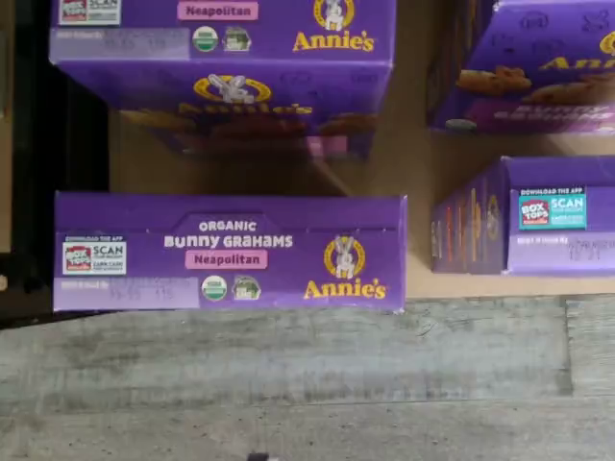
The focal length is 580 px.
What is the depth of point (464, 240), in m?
0.296
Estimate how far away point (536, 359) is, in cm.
47.6
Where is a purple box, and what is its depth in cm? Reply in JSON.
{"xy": [133, 252], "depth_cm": 22.4}
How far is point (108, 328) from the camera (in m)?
0.503
